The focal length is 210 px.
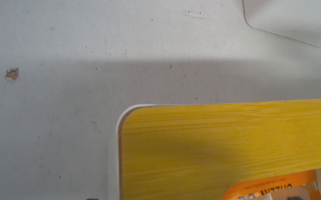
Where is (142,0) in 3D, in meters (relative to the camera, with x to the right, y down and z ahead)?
(-0.021, -0.116, 0.256)

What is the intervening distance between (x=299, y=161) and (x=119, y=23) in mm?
212

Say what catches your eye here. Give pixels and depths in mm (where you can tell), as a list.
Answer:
- orange pack (270, 186)
- wooden lid (238, 144): 130 mm

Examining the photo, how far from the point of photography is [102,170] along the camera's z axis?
19.8cm

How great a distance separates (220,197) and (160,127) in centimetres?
5.1

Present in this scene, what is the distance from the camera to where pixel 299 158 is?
0.136 metres

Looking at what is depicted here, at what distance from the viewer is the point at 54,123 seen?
0.195m

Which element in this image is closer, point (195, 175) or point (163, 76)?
point (195, 175)

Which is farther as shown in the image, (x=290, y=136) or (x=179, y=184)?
(x=290, y=136)

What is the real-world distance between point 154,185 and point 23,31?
0.604 ft

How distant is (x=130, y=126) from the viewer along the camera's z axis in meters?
0.118

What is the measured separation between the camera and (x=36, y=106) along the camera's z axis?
194mm

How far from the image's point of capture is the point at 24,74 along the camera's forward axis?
197 mm

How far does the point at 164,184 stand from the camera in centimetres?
11.5

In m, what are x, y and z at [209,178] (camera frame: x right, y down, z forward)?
(0.030, 0.042, 0.121)

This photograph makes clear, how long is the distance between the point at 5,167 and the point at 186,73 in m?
0.187

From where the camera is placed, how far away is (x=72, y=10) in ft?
0.735

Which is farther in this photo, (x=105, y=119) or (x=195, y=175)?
(x=105, y=119)
